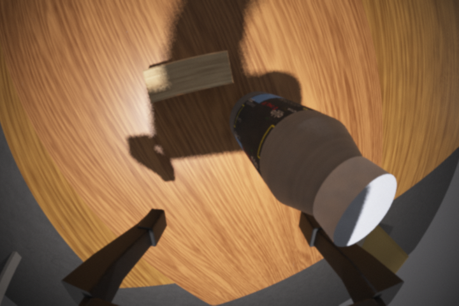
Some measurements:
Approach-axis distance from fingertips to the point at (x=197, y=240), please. 6.3 cm
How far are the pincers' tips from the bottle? 7.2 cm
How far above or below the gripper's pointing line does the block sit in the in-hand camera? Up 9.0 cm
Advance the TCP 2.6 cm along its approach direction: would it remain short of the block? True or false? False
